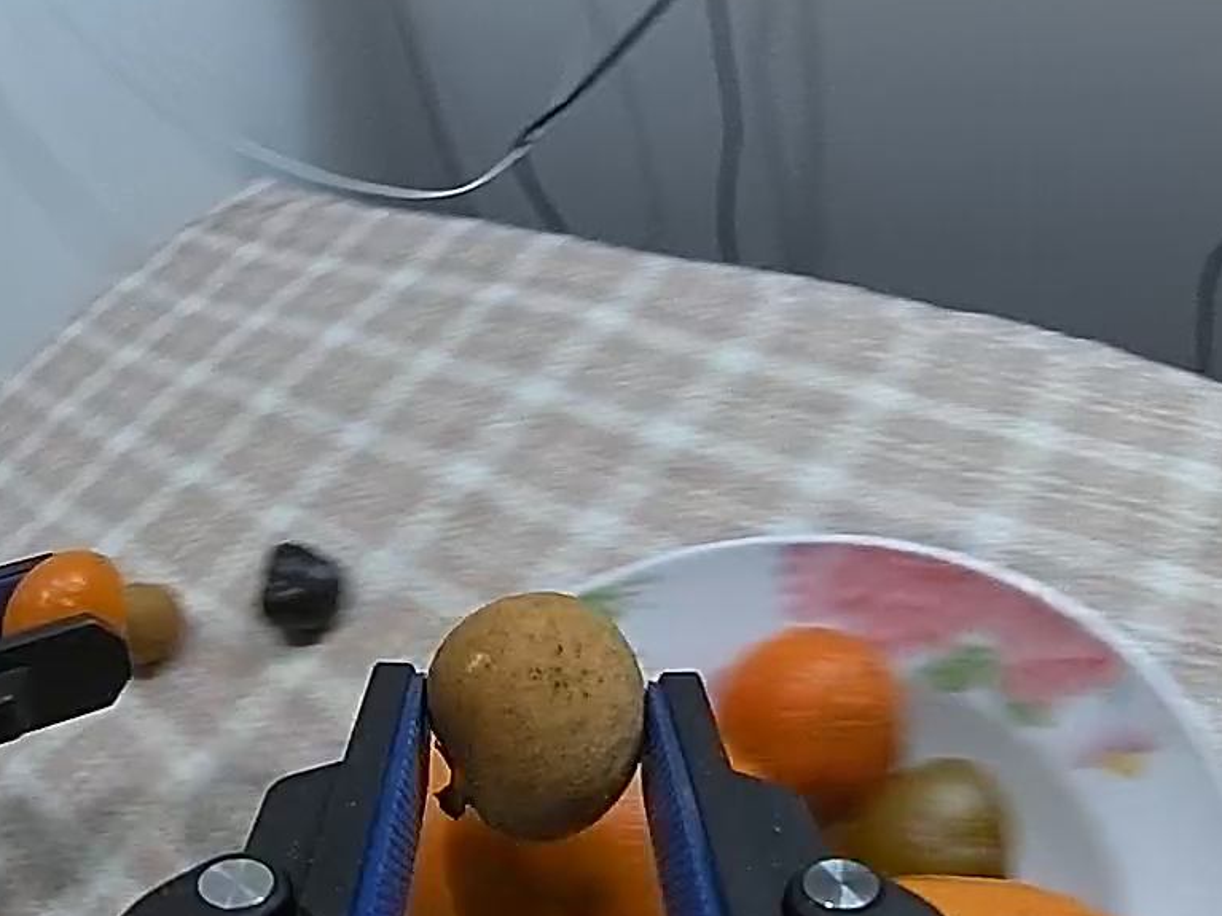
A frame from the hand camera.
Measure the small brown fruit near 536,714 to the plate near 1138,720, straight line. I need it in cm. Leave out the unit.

12.7

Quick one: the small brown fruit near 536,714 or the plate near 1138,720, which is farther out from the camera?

plate

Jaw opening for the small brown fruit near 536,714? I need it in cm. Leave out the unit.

2.4

